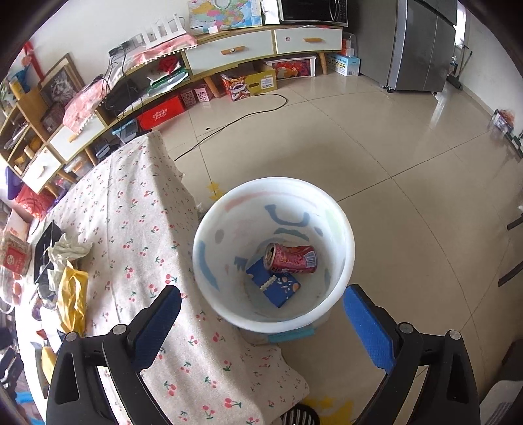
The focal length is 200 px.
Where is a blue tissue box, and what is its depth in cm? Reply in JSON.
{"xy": [280, 285], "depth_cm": 35.9}
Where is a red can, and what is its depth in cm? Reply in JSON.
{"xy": [280, 259], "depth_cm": 35.7}
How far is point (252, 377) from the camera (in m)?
0.197
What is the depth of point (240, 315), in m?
0.201
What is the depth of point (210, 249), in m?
0.258
